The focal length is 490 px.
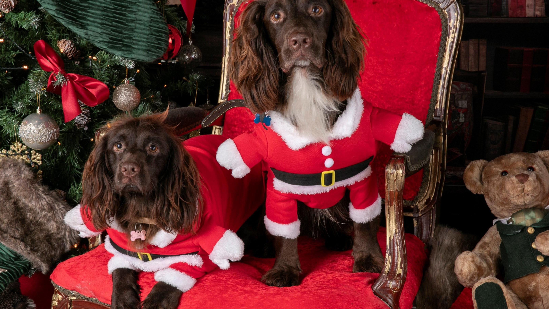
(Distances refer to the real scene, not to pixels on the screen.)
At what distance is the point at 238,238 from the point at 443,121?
975mm

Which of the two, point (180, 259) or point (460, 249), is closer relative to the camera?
point (180, 259)

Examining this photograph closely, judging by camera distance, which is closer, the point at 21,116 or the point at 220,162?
the point at 220,162

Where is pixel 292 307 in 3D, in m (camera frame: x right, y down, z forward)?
(0.05, 0.42, 1.35)

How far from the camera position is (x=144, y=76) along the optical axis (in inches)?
94.7

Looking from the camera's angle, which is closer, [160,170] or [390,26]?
[160,170]

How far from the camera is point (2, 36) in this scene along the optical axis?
6.83 ft

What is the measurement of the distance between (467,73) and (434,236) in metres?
1.58

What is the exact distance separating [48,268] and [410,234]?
5.08 feet

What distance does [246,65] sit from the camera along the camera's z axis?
1528 millimetres

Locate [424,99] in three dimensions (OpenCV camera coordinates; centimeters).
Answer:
(61, -23, 201)

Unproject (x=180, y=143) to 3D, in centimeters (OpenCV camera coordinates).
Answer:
(-29, -3, 153)

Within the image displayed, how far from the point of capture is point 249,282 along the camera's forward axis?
1.54 metres

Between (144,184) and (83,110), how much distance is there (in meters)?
0.97

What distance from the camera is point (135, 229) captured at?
1.55 metres

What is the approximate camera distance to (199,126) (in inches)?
88.0

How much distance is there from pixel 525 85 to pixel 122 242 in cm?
271

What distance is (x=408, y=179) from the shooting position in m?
2.03

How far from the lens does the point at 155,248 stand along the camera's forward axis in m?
1.57

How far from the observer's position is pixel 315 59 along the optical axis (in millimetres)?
1435

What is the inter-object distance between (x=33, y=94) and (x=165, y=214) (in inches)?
41.9
